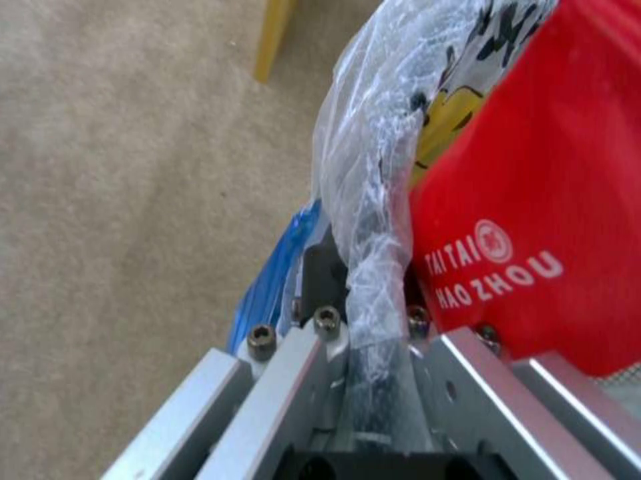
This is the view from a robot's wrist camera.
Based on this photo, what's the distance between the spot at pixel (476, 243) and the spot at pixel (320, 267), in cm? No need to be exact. 5 cm
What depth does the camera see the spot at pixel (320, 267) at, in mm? 119 mm
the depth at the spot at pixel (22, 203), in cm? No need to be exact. 39 cm
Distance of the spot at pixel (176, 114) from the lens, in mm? 516 mm
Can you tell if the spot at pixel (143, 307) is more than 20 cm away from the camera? Yes
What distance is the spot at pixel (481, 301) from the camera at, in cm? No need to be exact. 11 cm
